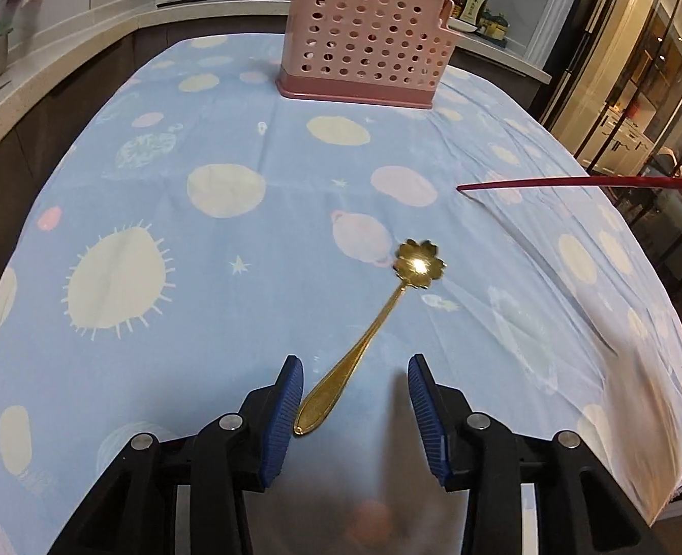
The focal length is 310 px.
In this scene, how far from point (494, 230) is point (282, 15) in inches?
29.25

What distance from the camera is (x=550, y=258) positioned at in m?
0.207

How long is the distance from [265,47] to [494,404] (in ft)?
1.652

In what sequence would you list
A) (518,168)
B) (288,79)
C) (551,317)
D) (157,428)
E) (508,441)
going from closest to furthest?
(508,441)
(157,428)
(551,317)
(288,79)
(518,168)

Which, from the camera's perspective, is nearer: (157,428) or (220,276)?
(157,428)

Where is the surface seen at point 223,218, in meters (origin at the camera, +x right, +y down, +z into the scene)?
(-0.065, -0.033, 0.164)

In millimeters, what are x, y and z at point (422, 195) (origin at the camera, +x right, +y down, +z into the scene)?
(57, -58, 211)

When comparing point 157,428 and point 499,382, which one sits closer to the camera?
point 157,428

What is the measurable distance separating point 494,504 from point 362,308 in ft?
0.364

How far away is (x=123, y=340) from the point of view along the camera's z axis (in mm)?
114

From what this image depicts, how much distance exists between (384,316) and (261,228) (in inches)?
3.16

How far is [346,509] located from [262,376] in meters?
0.064

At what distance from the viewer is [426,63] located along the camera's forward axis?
27.4 cm

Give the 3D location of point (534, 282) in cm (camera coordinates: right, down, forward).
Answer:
(13.2, 0.3, 18.5)

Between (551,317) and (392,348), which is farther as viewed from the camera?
(551,317)

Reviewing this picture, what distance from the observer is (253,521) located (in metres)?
0.086

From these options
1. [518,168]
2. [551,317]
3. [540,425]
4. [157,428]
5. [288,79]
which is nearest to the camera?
[157,428]

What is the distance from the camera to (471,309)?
0.529ft

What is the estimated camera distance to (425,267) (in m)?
0.168

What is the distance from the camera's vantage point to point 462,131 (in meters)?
0.306

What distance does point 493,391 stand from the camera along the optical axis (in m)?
0.134

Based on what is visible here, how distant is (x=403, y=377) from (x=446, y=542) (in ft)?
0.261

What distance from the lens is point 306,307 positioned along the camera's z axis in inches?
5.64
